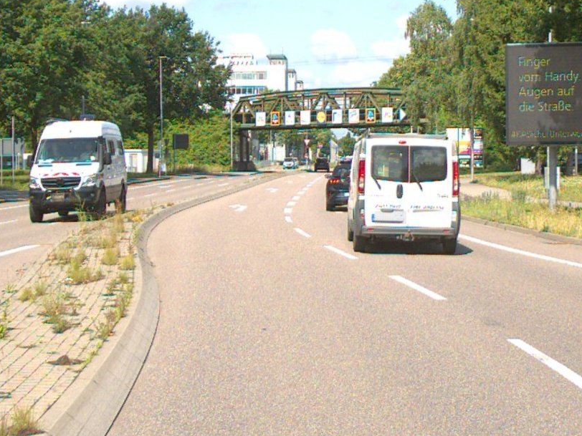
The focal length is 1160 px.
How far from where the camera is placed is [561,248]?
22.6m

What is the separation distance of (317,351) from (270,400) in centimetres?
202

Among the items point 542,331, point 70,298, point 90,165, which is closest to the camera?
point 542,331

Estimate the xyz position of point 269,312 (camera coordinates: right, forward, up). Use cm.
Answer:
(-22, 1209, -93)

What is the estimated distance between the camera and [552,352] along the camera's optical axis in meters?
9.57

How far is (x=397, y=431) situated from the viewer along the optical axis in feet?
22.1

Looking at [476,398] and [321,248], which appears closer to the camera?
[476,398]

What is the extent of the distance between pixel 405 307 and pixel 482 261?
681cm

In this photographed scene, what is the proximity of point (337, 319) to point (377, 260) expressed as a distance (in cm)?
731

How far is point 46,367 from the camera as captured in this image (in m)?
7.77

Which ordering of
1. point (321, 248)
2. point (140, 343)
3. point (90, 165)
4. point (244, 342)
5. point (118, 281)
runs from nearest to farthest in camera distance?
1. point (140, 343)
2. point (244, 342)
3. point (118, 281)
4. point (321, 248)
5. point (90, 165)

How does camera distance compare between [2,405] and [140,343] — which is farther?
[140,343]

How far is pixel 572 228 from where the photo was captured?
984 inches

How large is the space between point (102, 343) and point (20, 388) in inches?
63.0

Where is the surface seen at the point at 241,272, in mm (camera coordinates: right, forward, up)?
(-689, 16511, -732)

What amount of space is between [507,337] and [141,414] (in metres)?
4.28

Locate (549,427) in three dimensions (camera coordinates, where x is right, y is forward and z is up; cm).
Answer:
(153, 684, -118)

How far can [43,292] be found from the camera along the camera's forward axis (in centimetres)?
1205

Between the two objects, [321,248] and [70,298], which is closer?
[70,298]

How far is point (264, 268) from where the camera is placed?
56.4 ft

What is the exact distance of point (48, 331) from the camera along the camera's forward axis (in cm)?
961

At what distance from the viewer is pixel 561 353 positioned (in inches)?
377

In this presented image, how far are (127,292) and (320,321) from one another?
223 centimetres
